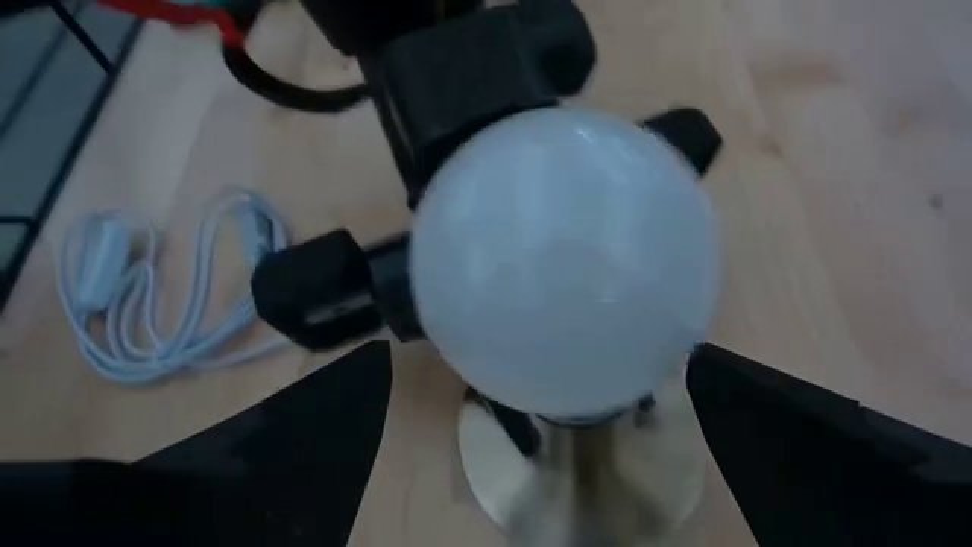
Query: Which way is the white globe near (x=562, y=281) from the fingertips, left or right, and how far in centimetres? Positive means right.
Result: 0.3
